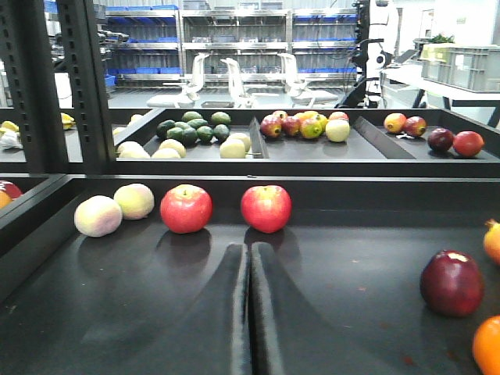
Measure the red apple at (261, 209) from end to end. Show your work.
True size: about 9.4 cm
Edges: (241, 209), (291, 209)
Size in pixels = 291 - 241 = 50 px
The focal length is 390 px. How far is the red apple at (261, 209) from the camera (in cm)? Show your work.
Distance = focal length * true size / size in pixels = 390 * 9.4 / 50 = 73.3 cm
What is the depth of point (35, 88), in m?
0.851
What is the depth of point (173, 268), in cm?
64.2
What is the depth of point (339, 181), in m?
0.832
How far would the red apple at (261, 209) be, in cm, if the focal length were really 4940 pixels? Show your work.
Distance = focal length * true size / size in pixels = 4940 * 9.4 / 50 = 928.7 cm
